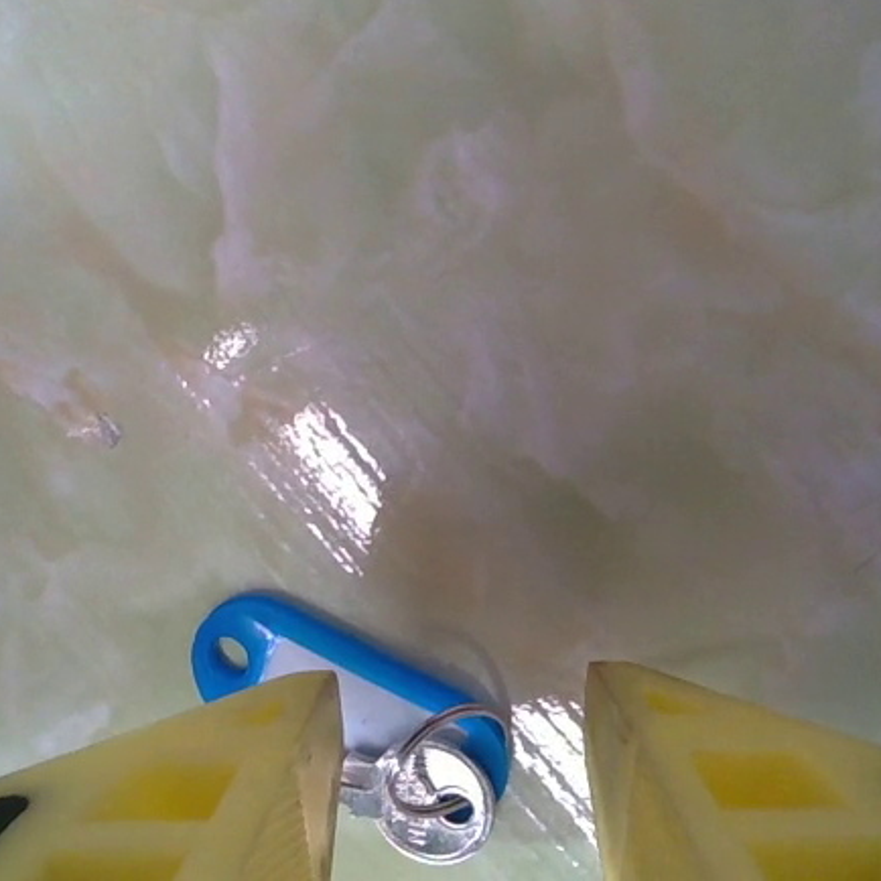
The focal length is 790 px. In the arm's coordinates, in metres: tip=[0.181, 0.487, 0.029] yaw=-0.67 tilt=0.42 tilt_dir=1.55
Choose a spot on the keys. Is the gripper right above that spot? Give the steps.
Keys: pixel (439, 812)
Where the gripper would land: (489, 653)
Offset right in the image ~ -0.007 m
Offset up in the image ~ -0.023 m
Image right, in the arm's axes = (cos(yaw), sin(yaw)) = (cos(-0.67), sin(-0.67)) = (0.784, -0.621)
Image up, in the arm's axes = (-sin(yaw), cos(yaw)) = (0.621, 0.784)
Move = offset right * image right + offset up * image up = -0.007 * (0.784, -0.621) + (-0.023) * (0.621, 0.784) = (-0.020, -0.014) m
Target = tip + move = (0.181, 0.487) + (-0.020, -0.014) = (0.161, 0.473) m
Distance to move = sqrt((-0.020)**2 + (-0.014)**2) = 0.024 m
Lined up (within 0.02 m)? 0.024 >= 0.02, so no
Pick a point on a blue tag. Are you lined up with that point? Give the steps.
Blue tag: pixel (301, 642)
Where the gripper would land: (489, 653)
Offset right in the image ~ -0.027 m
Offset up in the image ~ 0.000 m
Image right, in the arm's axes = (cos(yaw), sin(yaw)) = (cos(-0.67), sin(-0.67)) = (0.784, -0.621)
Image up, in the arm's axes = (-sin(yaw), cos(yaw)) = (0.621, 0.784)
Move = offset right * image right + offset up * image up = -0.027 * (0.784, -0.621) + 0.000 * (0.621, 0.784) = (-0.021, 0.017) m
Target = tip + move = (0.181, 0.487) + (-0.021, 0.017) = (0.160, 0.504) m
Distance to move = sqrt((-0.021)**2 + 0.017**2) = 0.027 m
Lined up (within 0.02 m)? 0.027 >= 0.02, so no
